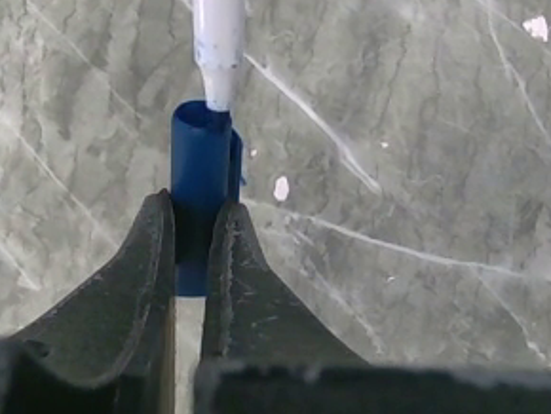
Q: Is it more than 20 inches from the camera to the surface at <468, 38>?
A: No
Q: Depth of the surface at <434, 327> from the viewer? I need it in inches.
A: 9.8 inches
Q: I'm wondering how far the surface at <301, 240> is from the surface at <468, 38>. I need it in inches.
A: 3.6 inches
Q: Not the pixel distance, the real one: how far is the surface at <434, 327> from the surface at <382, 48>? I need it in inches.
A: 3.8 inches
